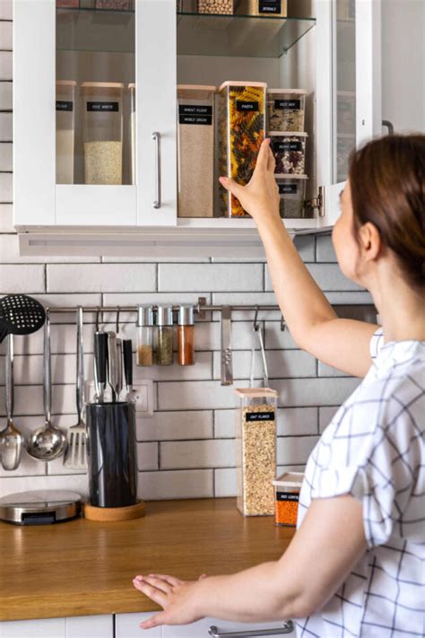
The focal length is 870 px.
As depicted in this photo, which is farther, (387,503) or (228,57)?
(228,57)

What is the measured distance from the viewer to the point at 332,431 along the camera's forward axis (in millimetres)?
1139

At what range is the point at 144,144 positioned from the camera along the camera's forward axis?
195 centimetres

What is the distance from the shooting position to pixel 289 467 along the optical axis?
7.84 ft

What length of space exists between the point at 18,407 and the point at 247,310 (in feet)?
2.15

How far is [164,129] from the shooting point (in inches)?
76.9

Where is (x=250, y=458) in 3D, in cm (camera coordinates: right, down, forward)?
(9, 34, 217)

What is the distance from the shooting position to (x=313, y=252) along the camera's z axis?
241 centimetres

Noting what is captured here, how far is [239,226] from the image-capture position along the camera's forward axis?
2033 millimetres

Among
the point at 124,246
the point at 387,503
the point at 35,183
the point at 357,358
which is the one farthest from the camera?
the point at 124,246

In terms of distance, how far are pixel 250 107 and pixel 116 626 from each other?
117cm

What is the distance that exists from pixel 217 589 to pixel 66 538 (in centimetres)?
78

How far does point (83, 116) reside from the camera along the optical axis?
1946mm

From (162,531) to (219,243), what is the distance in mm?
756

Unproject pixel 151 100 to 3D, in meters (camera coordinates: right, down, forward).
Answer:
(-0.13, -0.49, 1.95)

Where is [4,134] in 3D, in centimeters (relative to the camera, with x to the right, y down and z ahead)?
(-53, -47, 224)

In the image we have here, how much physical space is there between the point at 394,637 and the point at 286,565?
0.19 m

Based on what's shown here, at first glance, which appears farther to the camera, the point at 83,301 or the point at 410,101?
the point at 83,301

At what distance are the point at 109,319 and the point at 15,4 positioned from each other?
0.81 meters

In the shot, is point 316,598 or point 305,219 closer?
point 316,598

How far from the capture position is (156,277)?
232 centimetres

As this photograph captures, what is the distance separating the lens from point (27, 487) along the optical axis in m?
2.26

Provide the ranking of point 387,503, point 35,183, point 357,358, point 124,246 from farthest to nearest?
point 124,246, point 35,183, point 357,358, point 387,503
